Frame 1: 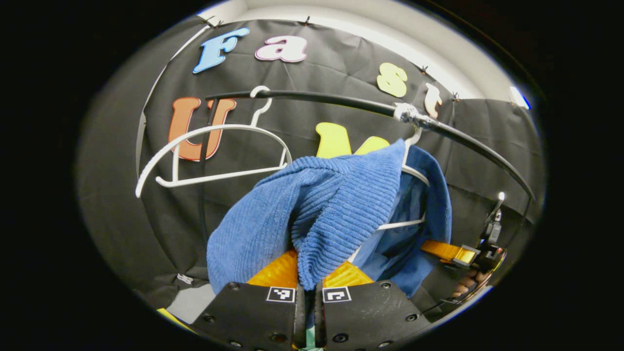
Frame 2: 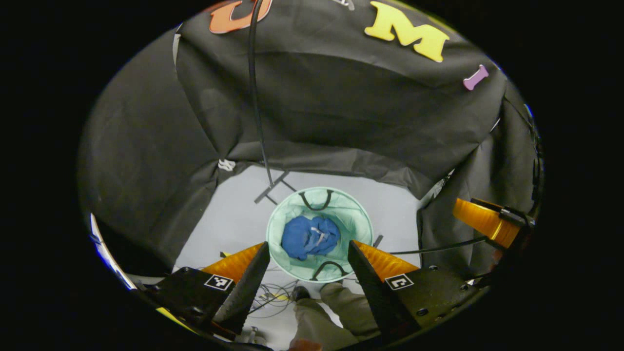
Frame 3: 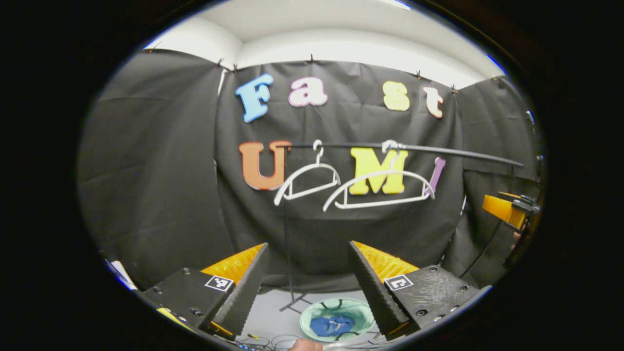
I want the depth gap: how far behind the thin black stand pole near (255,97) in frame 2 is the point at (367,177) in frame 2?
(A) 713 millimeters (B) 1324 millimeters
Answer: A
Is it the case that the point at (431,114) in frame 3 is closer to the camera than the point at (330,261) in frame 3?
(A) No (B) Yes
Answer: B
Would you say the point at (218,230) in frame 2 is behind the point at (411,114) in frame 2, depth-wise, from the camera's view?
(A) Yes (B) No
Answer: A
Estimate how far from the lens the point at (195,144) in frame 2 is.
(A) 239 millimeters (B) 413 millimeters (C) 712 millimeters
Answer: C
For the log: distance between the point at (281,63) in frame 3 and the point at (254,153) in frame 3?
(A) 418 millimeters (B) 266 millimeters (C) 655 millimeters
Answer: C
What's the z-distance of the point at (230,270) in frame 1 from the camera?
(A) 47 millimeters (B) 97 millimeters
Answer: B
